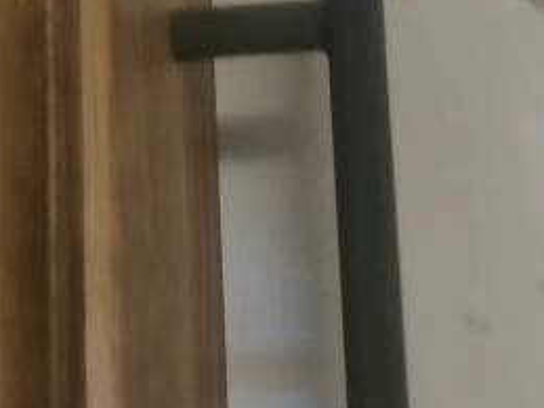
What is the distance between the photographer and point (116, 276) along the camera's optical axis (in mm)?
272

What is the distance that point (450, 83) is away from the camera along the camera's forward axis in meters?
0.388

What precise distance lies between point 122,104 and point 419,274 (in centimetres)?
12.6

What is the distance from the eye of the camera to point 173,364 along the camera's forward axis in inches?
12.40

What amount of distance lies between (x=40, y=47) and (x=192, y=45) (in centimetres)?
7.5

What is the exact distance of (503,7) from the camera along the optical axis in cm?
39.0

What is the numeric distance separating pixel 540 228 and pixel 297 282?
7.5cm

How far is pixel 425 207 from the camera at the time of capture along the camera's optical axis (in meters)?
0.381

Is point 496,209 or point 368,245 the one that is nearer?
point 368,245

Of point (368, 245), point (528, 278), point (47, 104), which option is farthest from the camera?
point (528, 278)

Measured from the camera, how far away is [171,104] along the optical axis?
0.333m

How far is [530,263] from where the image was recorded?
1.219 ft

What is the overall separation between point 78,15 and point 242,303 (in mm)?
135

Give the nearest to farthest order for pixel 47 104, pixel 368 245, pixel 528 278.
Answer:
1. pixel 47 104
2. pixel 368 245
3. pixel 528 278

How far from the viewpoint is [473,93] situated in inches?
15.19

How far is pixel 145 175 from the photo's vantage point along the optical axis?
0.302 metres

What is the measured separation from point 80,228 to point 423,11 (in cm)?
16.8

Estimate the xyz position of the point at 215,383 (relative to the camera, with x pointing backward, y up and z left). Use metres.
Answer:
(-0.364, -0.051, 0.016)

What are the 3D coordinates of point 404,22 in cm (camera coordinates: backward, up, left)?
(-39.5, 5.7, -4.1)

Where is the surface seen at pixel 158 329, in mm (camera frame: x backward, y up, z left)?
(-303, -30, 27)

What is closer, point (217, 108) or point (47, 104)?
point (47, 104)

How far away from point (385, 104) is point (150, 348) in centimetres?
8.9

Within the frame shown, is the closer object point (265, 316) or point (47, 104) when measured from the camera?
point (47, 104)
